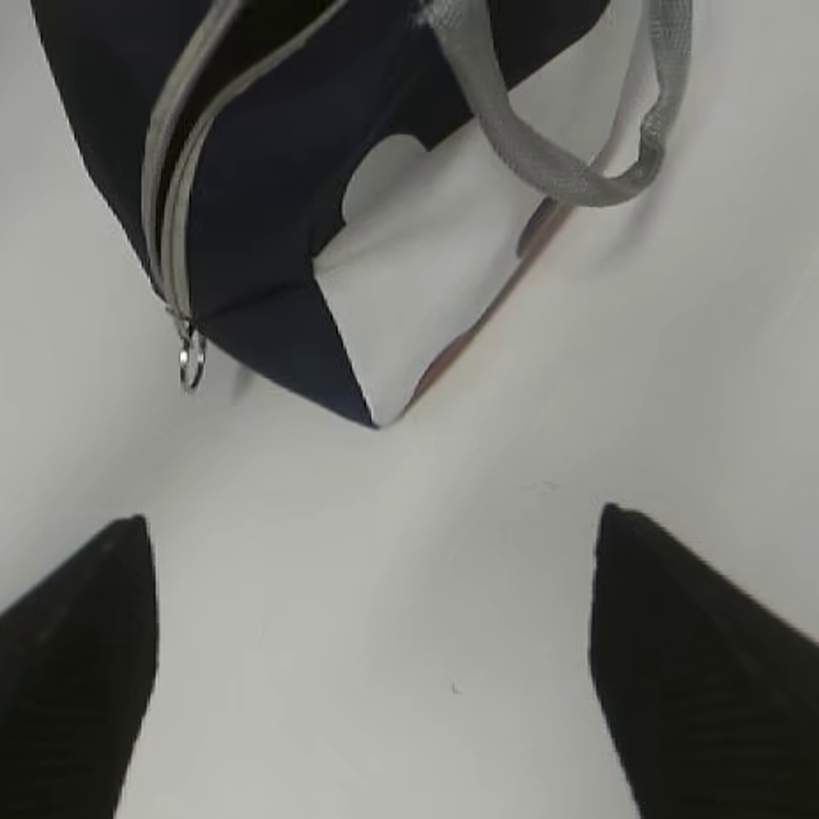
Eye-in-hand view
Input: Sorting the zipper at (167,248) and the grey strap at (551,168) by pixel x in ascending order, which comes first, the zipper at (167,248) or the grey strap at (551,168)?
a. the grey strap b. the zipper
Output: b
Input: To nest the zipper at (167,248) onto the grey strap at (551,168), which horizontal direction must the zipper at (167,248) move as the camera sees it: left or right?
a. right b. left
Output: a
